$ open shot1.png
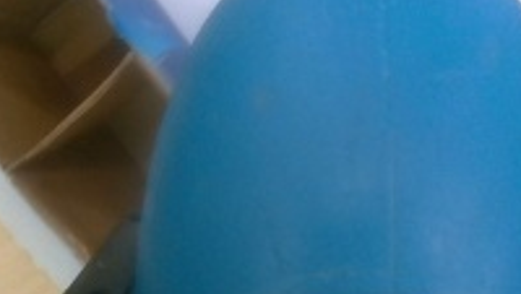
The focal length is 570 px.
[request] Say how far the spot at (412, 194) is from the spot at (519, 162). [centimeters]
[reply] 1.6
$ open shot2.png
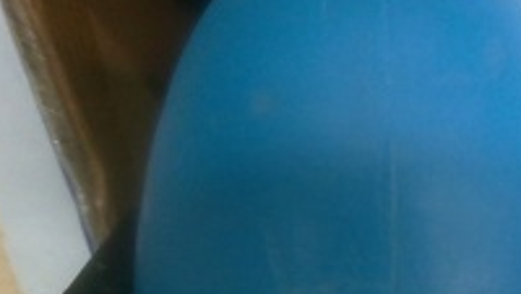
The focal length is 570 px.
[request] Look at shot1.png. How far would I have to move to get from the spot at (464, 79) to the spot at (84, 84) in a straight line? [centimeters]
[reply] 42.3
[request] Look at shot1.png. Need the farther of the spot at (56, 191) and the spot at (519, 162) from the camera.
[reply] spot at (56, 191)
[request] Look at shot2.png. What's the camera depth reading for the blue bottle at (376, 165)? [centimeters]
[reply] 6.6
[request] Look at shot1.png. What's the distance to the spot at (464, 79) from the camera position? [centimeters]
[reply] 7.2
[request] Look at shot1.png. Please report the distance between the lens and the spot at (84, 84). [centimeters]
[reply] 45.9
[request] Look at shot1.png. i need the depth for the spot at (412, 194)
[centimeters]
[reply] 6.5
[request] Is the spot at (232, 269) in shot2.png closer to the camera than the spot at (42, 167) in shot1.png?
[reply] Yes.
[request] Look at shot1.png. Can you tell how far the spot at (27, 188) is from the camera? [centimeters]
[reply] 30.9
